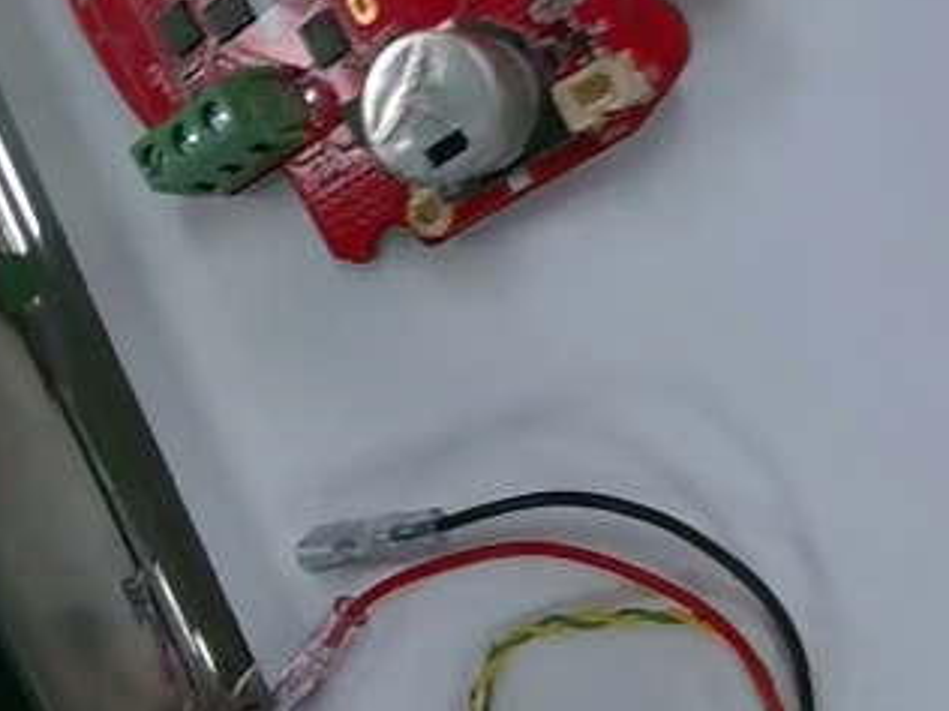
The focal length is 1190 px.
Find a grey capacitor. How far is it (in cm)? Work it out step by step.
Pixel: (433, 103)
Edges: (361, 108), (539, 108)
Size in pixels = 539 − 361 = 178 px
Physical size ≈ 2.0 cm
Distance from the camera = focal length × physical size ÷ size in pixels = 1190 × 2.0 ÷ 178 = 13.4 cm
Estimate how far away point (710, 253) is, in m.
0.145
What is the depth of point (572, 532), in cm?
15.8
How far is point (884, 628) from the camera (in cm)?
15.2
